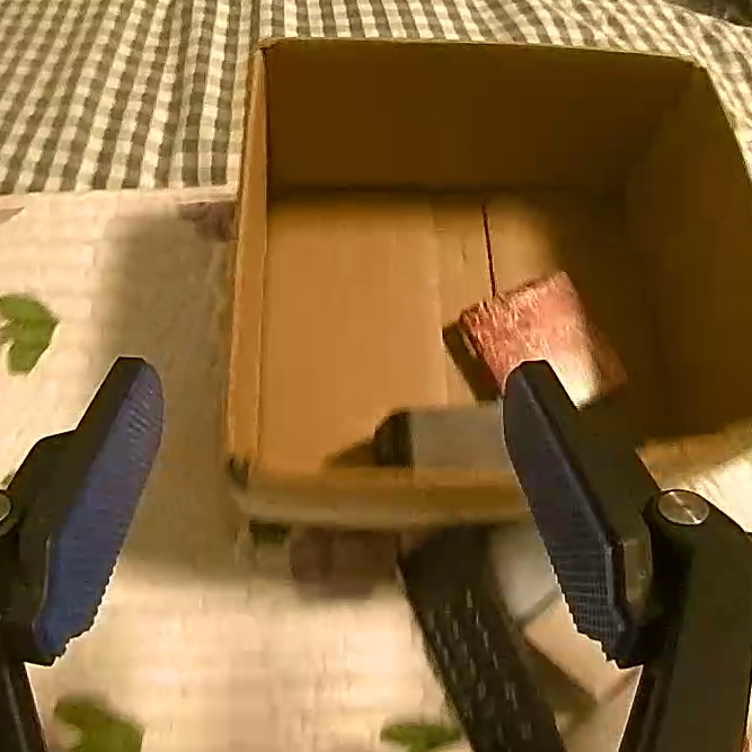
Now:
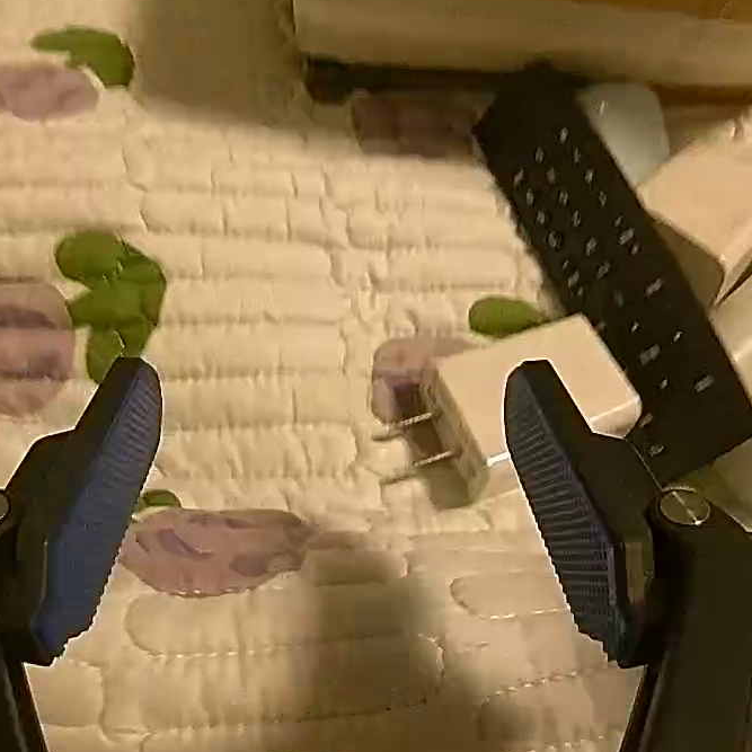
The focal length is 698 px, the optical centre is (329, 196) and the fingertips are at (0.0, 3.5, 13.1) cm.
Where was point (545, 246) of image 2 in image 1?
[448, 676]
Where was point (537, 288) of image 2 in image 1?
[438, 705]
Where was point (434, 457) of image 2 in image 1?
out of view
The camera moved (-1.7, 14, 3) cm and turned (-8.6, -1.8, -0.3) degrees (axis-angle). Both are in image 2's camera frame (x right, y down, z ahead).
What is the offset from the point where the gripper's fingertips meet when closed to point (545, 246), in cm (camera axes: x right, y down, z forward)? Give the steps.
Same point in image 1: (448, 676)
Lens distortion: too large to triangulate
Depth by eye ≈ 22.4 cm
Right of the camera ≈ 7.2 cm
Down from the camera ≈ 1.7 cm
From the fingertips = (right, down, depth) - fingertips = (7.2, 1.7, 22.4) - (0.0, 3.5, 13.1) = (7.2, -1.8, 9.3) cm
If I closed now, would that point be between the fingertips? no
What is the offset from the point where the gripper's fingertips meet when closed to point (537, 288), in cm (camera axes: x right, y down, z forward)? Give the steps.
Same point in image 1: (438, 705)
Lens distortion: too large to triangulate
Depth by eye ≈ 22.0 cm
Right of the camera ≈ 6.8 cm
Down from the camera ≈ 3.0 cm
From the fingertips = (right, down, depth) - fingertips = (6.8, 3.0, 22.0) - (0.0, 3.5, 13.1) = (6.8, -0.5, 8.9) cm
If I closed now, would that point be between the fingertips? no
